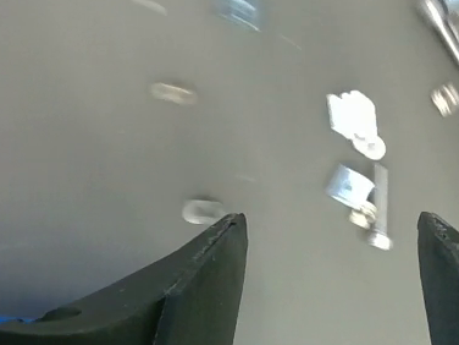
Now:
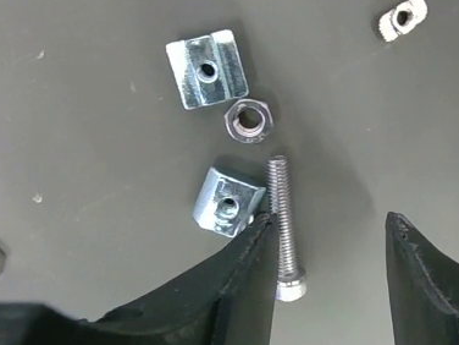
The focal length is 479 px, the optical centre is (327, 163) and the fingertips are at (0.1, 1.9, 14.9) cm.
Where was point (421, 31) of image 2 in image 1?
[457, 113]
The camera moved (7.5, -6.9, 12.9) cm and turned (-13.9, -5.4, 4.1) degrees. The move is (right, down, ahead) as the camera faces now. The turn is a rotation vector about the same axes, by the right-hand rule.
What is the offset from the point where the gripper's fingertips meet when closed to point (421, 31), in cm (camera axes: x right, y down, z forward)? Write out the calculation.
Match in image 1: (457, 113)
Lens distortion: small
Corrected for the turn = (457, 113) rotated by (13.9, 5.4, -4.1) degrees = (508, -26)
Disparity in x = 508 − 421 = 87 px
Pixels from centre = 508 − 327 = 181 px
Depth = (focal length × move right − pixels from centre × move ahead) / disparity = (479 × 7.5 − 181 × 12.9) / 87 = (3592.5 − 2334.9) / 87 = 1257.6 / 87 = 14.5 cm
Right of the camera = (x − centre x) × depth / focal length = (421 − 327) × 14.5 / 479 = 2.8 cm
Down from the camera = (y − centre y) × depth / focal length = (31 − 163) × 14.5 / 479 = -4.0 cm
Offset = (right, down, depth) − fingertips = (2.8, -4.0, 14.5) − (0.1, 1.9, 14.9) = (2.7, -5.9, -0.4) cm
Is that point where the fingertips would close? no
